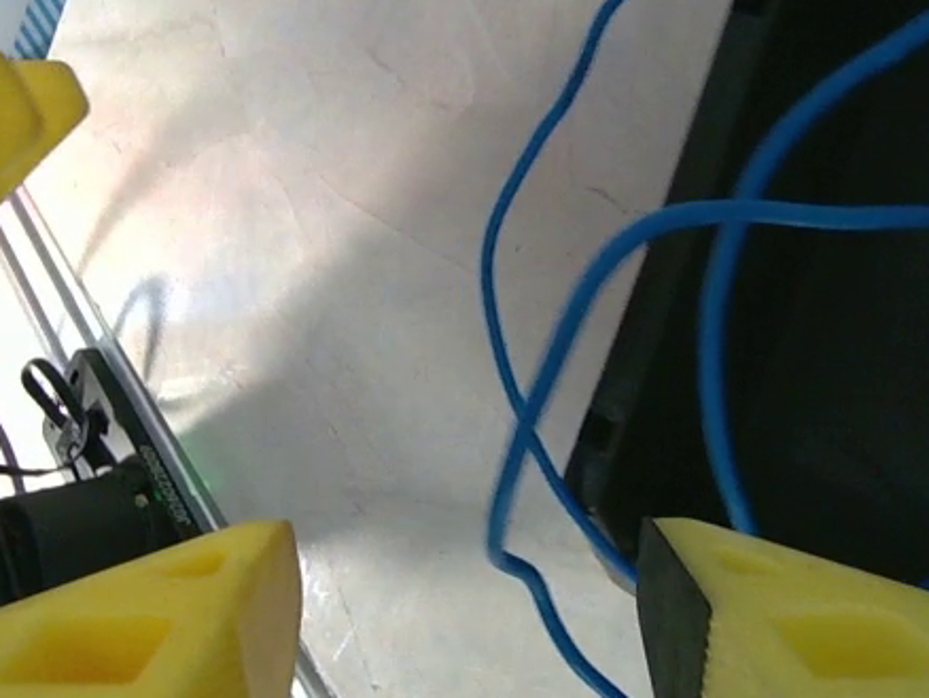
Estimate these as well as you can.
Operator: Work out how far left or right the black tray at pixel (927, 380) is from the claw. [cm] Digits only. Use signs: + is right.
Robot: 11.3
Operator: Quick check: fingertips to the black tray at pixel (927, 380), along the approach axis, how far, in cm? Digits only.
Robot: 9.8
